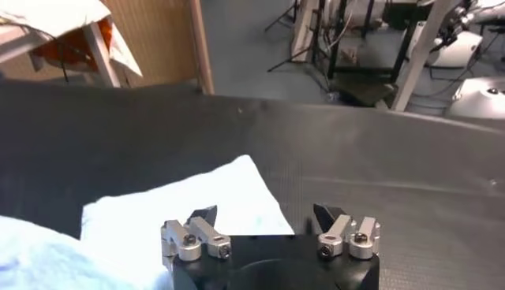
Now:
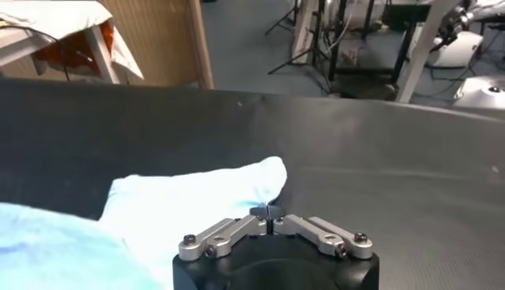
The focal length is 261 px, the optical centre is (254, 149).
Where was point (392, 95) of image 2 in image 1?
[391, 95]
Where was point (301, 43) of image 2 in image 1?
[300, 41]
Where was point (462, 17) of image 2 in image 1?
[463, 18]
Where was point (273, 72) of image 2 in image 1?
[272, 69]
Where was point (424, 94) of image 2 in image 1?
[423, 94]
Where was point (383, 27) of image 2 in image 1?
[383, 25]
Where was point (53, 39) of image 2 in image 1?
[50, 37]
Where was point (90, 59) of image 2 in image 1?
[88, 57]
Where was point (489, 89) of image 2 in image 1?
[487, 91]
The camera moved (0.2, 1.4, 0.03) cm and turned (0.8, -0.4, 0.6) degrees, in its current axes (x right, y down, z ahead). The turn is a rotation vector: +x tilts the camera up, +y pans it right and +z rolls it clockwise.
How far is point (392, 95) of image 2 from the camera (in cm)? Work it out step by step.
Same point in image 1: (391, 95)
Lens distortion: small
With the camera's turn undone = (391, 95) rotated by (-0.8, 0.4, -0.6) degrees = (392, 97)
Parallax in y = 97 - 95 = 2 px, too small to triangulate
Depth by eye ~ 182.7 cm
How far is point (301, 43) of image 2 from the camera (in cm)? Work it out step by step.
Same point in image 1: (300, 41)
Lens distortion: small
With the camera's turn undone = (300, 41) rotated by (-0.8, 0.4, -0.6) degrees = (301, 45)
Parallax in y = 45 - 43 = 2 px, too small to triangulate
Depth by eye ~ 218.0 cm
